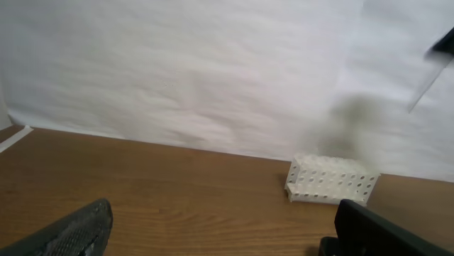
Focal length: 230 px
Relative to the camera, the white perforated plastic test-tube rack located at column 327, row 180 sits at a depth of 50 cm.
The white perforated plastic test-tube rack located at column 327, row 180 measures 10 cm across.
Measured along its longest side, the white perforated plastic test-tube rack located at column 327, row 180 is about 19 cm.
